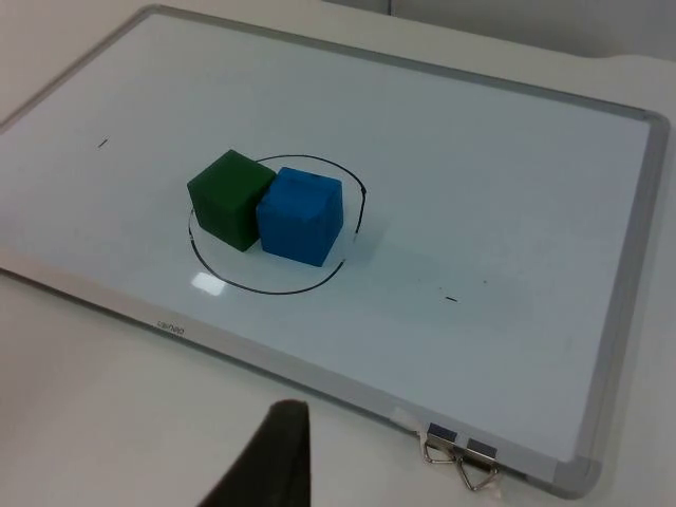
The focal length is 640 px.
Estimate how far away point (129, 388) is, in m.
0.434
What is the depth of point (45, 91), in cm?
65.9
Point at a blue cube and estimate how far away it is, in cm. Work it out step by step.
Pixel: (299, 213)
Edges: (288, 258), (311, 174)
Size in the image = sqrt((311 - 288)**2 + (258 - 174)**2) = 87 px
Physical size ~ 6.7 cm
Distance = focal length * physical size / size in the image = 640 * 6.7 / 87 = 49.3 cm
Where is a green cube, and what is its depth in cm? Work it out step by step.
Pixel: (226, 192)
Edges: (211, 233), (249, 159)
Size in the image = sqrt((249 - 211)**2 + (233 - 159)**2) = 83 px
Physical size ~ 6.5 cm
Distance = focal length * physical size / size in the image = 640 * 6.5 / 83 = 50.1 cm
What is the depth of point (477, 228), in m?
0.515
